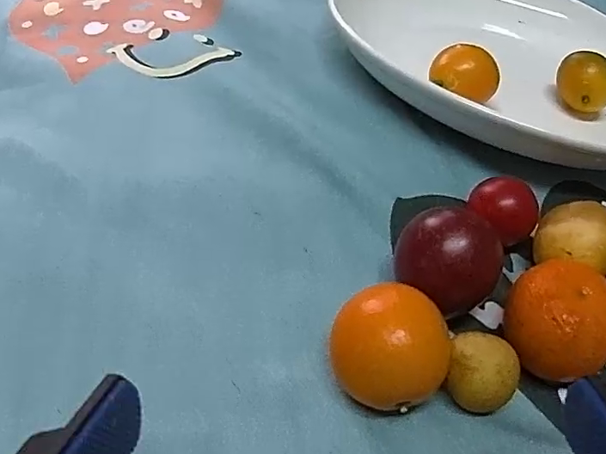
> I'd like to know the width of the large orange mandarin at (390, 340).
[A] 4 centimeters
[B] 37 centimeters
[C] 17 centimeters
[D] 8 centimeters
A
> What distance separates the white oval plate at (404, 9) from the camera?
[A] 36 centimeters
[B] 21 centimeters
A
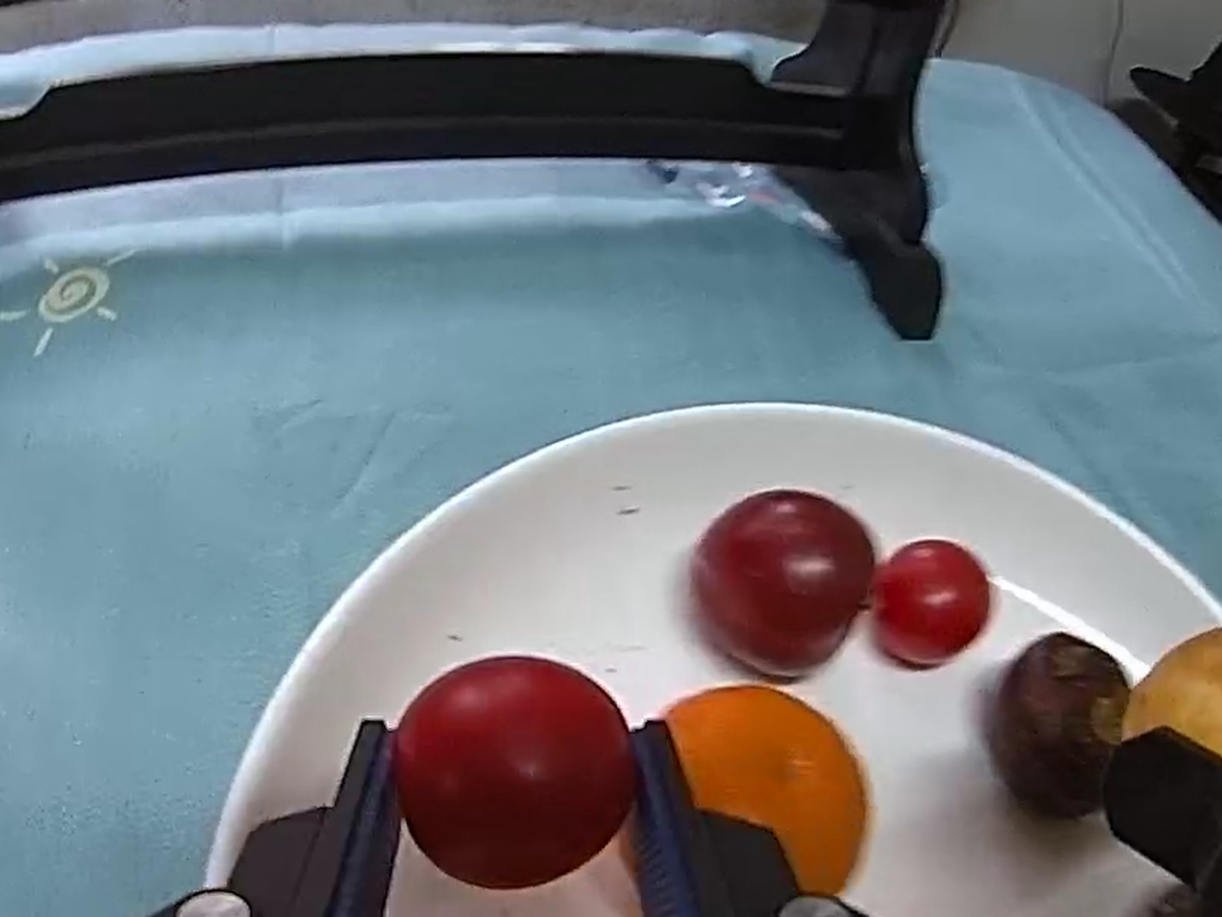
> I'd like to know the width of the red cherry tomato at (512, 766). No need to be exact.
3 centimeters
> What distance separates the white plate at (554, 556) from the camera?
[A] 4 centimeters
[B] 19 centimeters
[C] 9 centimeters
B
